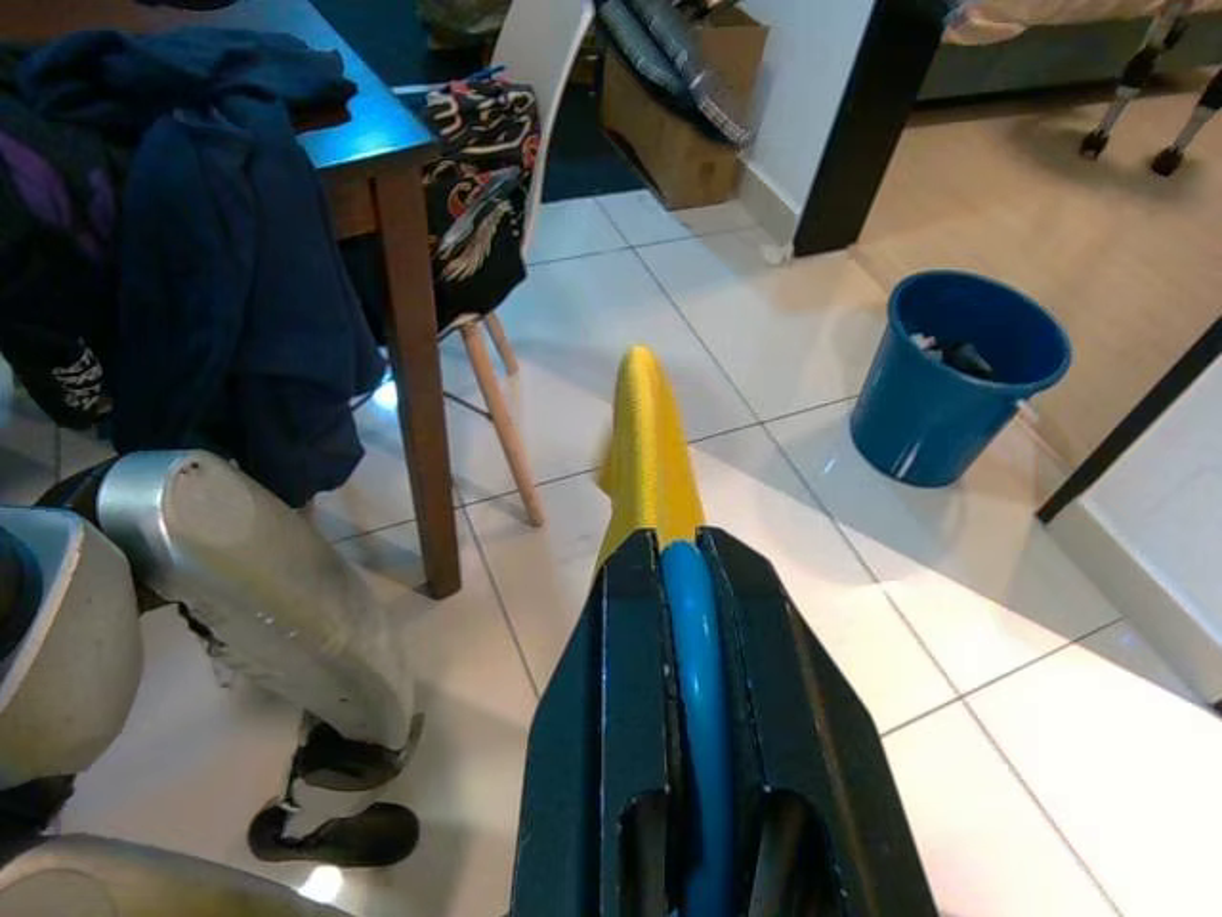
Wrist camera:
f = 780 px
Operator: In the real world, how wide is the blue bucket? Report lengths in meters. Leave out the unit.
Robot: 0.357
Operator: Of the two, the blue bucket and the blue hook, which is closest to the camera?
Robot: blue hook
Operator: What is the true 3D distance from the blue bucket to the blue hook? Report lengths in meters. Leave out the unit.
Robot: 1.171
